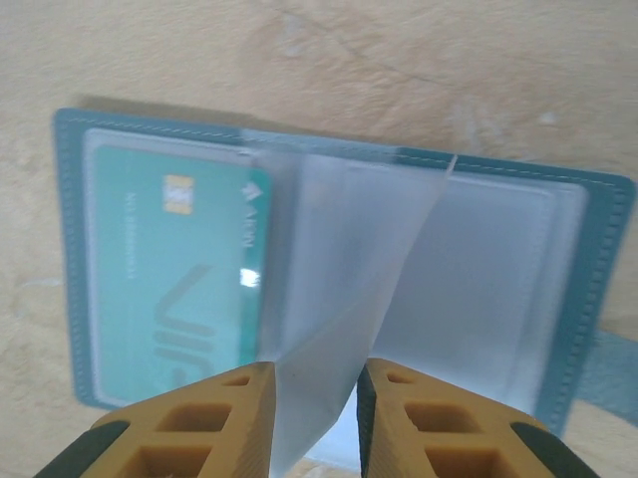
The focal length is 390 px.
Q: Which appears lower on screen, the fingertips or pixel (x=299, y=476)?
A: pixel (x=299, y=476)
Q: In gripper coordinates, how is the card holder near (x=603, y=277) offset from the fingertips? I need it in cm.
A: 7.3 centimeters to the right / 1.8 centimeters up / 1.7 centimeters forward
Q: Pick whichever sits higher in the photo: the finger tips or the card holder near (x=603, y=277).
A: the card holder near (x=603, y=277)
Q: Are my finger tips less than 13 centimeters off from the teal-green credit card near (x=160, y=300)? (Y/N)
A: Y
